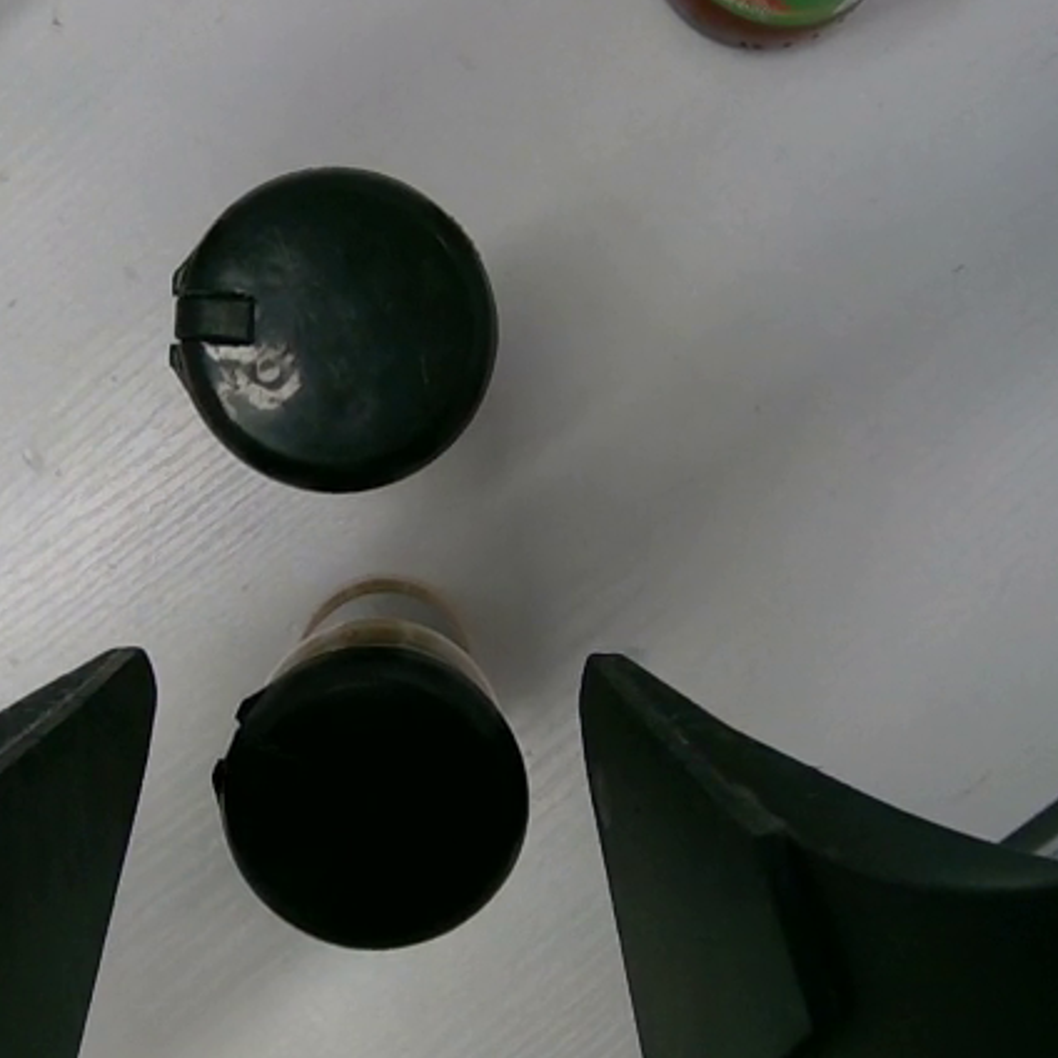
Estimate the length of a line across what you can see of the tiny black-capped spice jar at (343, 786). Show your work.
True size ≈ 3.9 cm
Edge pixels: (230, 843), (498, 709)
Size in the image = √((498 − 230)² + (843 − 709)²) = 300 px
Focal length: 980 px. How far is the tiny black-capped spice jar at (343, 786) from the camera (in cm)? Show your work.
Depth = focal length × true size ÷ size in the image = 980 × 3.9 ÷ 300 = 12.7 cm
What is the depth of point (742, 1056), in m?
0.082
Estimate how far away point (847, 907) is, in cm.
6.3
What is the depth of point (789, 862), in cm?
7.3
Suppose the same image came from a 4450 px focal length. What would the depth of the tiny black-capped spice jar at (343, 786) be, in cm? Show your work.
Depth = focal length × true size ÷ size in the image = 4450 × 3.9 ÷ 300 = 57.9 cm
